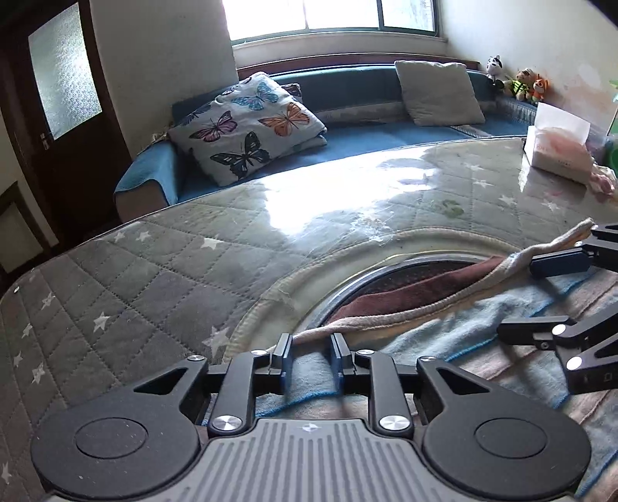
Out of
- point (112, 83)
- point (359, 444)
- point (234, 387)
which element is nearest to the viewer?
point (359, 444)

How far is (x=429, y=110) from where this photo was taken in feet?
4.85

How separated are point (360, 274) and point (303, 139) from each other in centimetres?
117.8

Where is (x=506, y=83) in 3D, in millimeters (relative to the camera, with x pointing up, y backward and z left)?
(1423, -1429, -1469)

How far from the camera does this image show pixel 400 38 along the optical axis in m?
1.81

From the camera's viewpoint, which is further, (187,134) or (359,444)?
(187,134)

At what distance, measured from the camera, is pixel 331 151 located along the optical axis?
1240 mm

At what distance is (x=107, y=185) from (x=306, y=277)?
1984mm

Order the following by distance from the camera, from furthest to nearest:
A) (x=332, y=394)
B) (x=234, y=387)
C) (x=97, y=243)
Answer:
(x=97, y=243) → (x=332, y=394) → (x=234, y=387)

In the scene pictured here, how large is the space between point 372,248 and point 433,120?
171.0cm

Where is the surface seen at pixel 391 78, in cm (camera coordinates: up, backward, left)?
(119.4, -143.2, -49.3)

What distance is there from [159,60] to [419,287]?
5.833 feet

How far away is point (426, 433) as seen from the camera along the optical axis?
52mm

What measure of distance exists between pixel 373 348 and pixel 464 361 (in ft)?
0.19

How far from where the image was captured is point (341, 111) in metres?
1.49

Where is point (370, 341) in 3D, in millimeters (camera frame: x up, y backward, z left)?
(-42, -167, -35)

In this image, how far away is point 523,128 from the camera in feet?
4.45

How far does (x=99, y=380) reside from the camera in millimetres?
166

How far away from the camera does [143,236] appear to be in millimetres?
305

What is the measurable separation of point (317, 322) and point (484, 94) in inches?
90.41

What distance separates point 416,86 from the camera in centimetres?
142.3

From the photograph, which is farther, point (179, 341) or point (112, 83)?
point (112, 83)

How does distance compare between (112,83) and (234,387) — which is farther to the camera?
(112,83)
